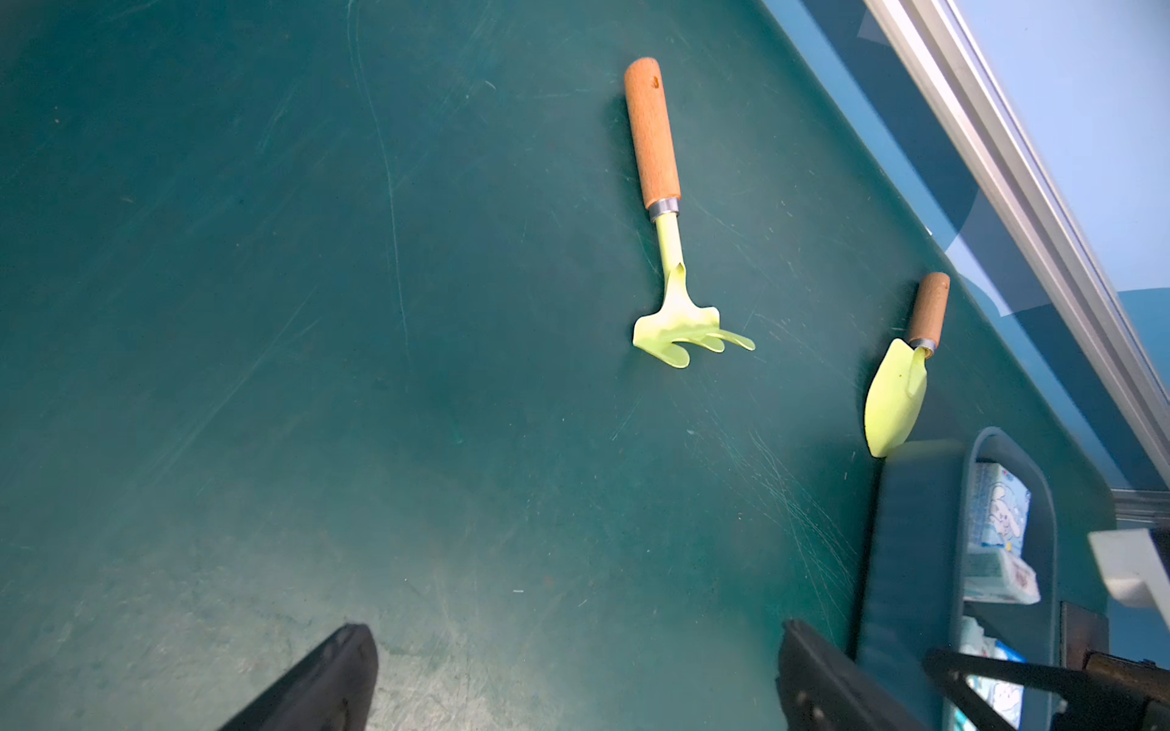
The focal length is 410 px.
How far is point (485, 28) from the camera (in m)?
0.225
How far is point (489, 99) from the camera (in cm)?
22.2
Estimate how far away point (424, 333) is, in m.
0.198
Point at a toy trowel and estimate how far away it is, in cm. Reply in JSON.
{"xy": [899, 382], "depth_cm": 34.6}
